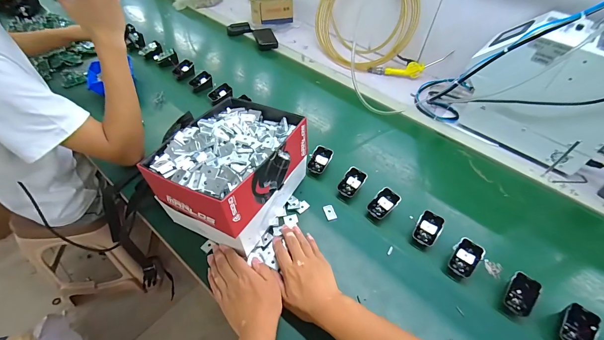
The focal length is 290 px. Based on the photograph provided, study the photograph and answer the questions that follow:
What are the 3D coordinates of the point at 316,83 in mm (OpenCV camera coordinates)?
(49, -286, 961)

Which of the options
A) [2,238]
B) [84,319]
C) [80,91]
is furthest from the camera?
[2,238]

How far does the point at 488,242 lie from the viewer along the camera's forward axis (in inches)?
25.08

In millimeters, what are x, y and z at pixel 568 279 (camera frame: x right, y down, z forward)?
(558, 229, 605)

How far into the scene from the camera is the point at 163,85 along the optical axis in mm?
892

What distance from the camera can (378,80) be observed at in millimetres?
988

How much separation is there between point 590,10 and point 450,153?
0.37 m

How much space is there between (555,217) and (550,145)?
18.2cm

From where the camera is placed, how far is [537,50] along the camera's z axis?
25.16 inches

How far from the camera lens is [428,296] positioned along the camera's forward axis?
1.706 ft

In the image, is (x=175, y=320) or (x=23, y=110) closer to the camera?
(x=23, y=110)

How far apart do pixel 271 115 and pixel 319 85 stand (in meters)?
0.44

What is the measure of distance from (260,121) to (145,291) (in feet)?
3.14

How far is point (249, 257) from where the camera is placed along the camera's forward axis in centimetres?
53.8

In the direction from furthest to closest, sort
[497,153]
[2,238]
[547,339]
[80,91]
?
1. [2,238]
2. [80,91]
3. [497,153]
4. [547,339]

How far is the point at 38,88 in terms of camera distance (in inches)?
20.93

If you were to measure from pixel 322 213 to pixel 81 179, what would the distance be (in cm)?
64.6

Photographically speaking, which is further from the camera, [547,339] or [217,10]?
[217,10]

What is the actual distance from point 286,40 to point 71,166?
32.74 inches

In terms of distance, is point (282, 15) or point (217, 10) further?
point (217, 10)

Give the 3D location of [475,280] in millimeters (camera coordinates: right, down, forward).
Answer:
(327, 208, 545)

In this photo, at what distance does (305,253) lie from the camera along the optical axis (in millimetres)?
514

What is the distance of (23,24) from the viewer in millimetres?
1039
